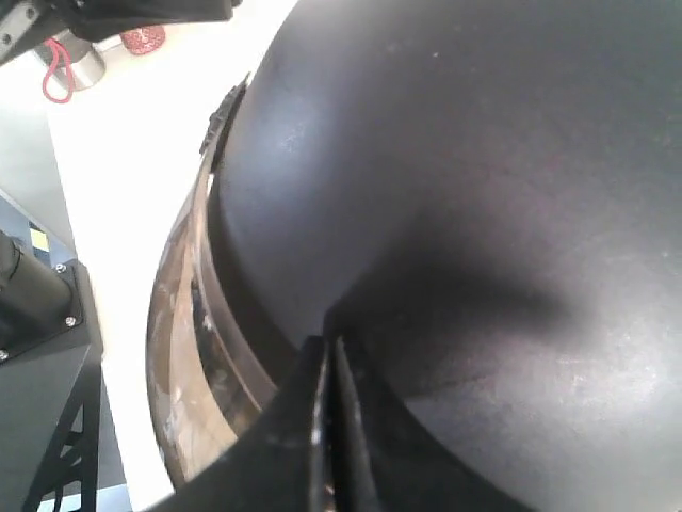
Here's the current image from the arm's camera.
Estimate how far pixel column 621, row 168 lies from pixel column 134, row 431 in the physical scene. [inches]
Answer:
Roughly 17.8 in.
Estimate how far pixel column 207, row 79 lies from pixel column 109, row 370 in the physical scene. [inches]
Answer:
Roughly 15.1 in.
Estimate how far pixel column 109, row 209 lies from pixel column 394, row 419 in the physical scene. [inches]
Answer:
Roughly 22.6 in.
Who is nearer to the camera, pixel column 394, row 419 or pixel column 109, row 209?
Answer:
Pixel column 394, row 419 is closer.
